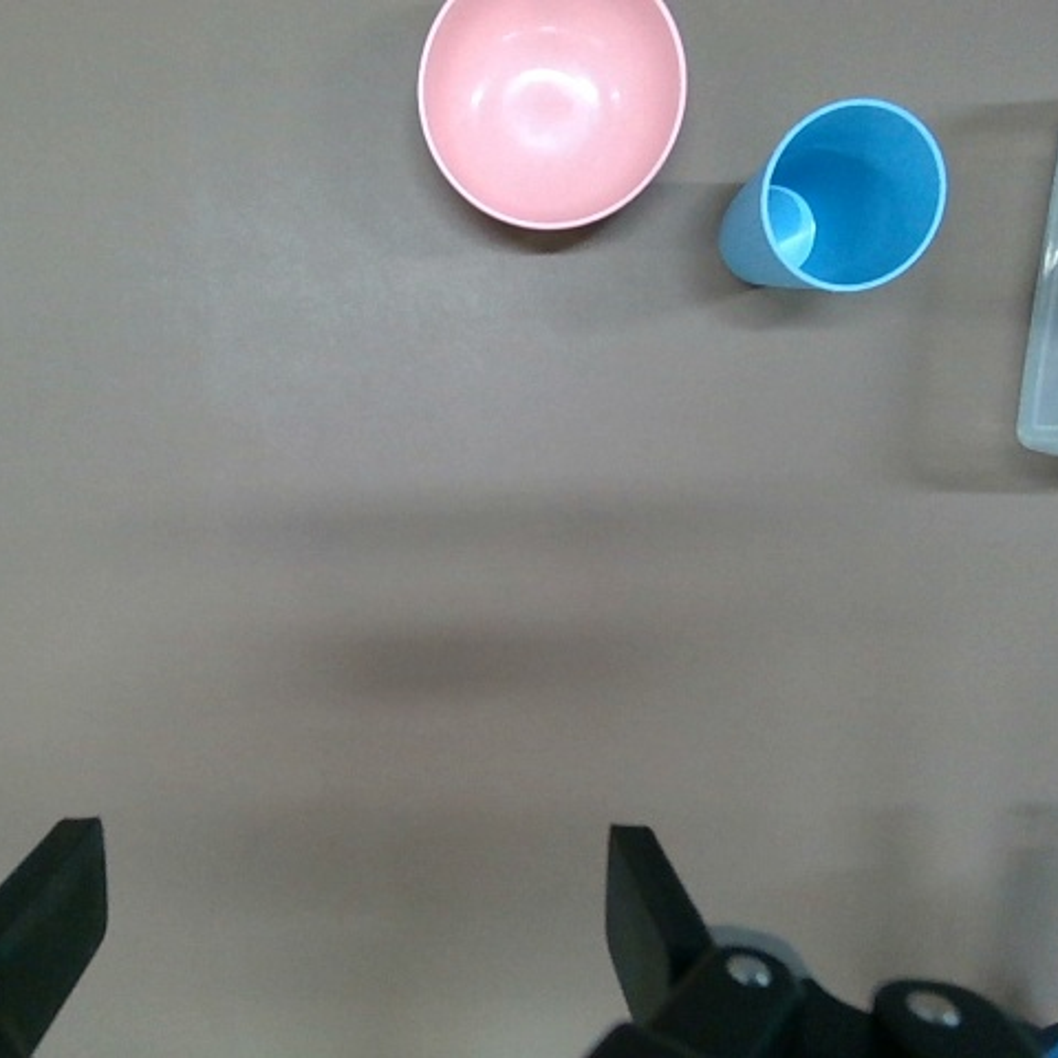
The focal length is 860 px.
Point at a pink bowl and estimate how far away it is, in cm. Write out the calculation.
Position in the image: (549, 98)
Opposite edges: (422, 114), (682, 114)
Size in pixels = 682 - 422 = 260 px
Actual size ≈ 13.1 cm
Distance = focal length * actual size / size in pixels = 860 * 13.1 / 260 = 43.3 cm
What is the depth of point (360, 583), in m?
0.527
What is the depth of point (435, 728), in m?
0.543
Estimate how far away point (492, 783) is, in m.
0.549
